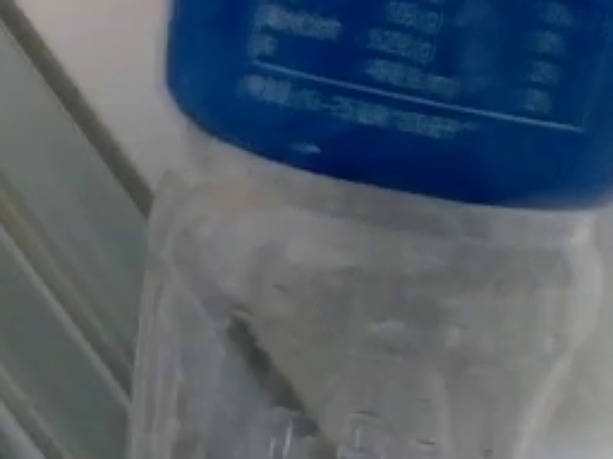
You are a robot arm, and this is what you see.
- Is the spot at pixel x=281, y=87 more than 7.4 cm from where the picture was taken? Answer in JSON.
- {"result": true}
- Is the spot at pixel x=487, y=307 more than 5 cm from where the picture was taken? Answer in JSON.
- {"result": true}
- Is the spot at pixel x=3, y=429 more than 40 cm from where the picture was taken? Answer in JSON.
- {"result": false}
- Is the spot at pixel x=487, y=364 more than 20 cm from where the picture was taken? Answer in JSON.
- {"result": false}
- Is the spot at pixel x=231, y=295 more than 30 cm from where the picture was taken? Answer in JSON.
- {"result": false}
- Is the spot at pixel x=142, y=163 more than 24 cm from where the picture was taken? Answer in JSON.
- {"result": false}
